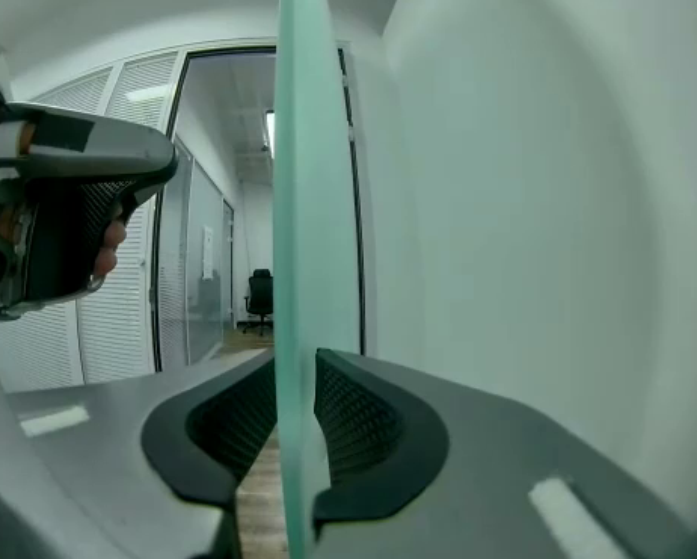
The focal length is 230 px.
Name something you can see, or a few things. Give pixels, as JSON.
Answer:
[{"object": "pane", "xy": [297, 168]}]

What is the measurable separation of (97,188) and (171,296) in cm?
175.6

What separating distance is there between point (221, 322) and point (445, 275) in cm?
270.5

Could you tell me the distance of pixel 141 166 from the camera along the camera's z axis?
72 millimetres

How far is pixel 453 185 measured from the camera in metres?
0.644

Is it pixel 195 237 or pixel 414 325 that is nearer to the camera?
pixel 414 325

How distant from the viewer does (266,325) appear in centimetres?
342.4

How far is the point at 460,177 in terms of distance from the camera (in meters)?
0.610

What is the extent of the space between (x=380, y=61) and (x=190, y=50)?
965 mm

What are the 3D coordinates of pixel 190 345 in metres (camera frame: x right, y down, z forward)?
(-1.325, 0.617, 1.668)

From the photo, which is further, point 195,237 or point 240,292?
point 240,292

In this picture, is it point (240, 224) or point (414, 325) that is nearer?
point (414, 325)

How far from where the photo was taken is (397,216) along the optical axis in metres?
0.823

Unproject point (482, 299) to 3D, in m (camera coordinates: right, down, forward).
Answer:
(0.359, 0.062, 0.594)

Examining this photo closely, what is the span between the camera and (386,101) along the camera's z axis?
811 mm

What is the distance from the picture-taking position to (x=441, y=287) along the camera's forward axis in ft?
2.446

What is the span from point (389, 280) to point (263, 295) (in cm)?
283.9

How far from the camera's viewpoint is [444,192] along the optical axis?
0.688 m
